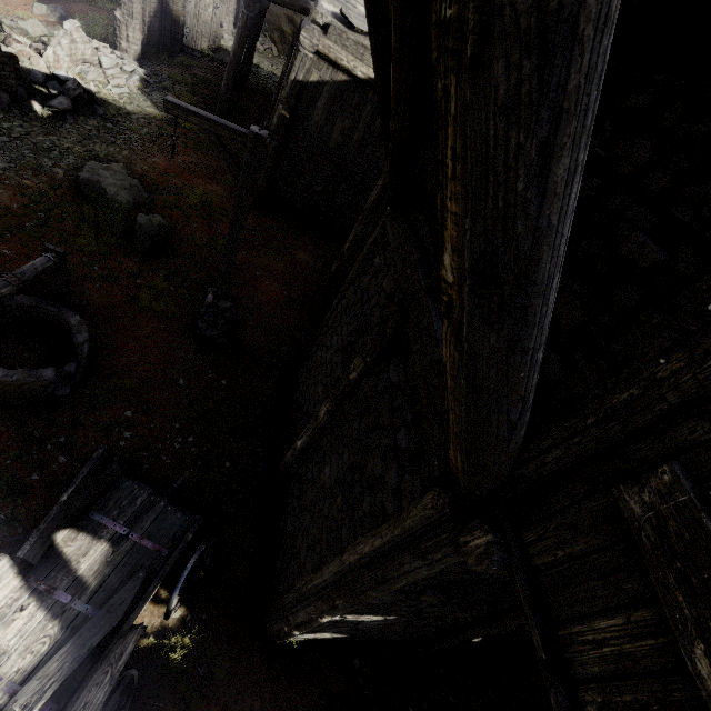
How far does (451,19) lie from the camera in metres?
0.84

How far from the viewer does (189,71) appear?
1714cm

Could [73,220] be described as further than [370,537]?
Yes

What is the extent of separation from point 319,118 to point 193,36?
15546mm

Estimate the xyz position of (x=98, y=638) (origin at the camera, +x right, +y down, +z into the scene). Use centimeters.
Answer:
(-305, 336, 422)

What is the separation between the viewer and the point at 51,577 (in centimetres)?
456

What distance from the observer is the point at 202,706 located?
16.2 ft

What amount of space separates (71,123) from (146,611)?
13.7 metres

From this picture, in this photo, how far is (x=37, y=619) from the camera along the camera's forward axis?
4254 mm

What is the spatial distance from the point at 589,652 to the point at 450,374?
1562 mm

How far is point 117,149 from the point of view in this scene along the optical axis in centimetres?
1127

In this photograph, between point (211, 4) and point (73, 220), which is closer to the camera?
point (73, 220)

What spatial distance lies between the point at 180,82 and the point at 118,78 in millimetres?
3207

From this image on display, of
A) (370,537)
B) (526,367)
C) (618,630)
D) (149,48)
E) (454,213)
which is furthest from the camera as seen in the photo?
(149,48)

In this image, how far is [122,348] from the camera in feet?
25.0

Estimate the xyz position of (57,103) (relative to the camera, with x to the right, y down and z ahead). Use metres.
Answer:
(-9.11, -7.69, 10.86)

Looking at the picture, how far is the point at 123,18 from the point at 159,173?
29.4 feet

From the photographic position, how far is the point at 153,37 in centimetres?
1648

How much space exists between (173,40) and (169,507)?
2254 centimetres

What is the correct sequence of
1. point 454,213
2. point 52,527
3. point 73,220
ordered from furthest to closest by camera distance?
point 73,220 → point 52,527 → point 454,213

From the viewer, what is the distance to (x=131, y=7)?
14234 millimetres

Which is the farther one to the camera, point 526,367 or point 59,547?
point 59,547

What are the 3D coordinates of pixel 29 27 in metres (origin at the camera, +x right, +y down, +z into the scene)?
(-11.94, -12.03, 13.02)
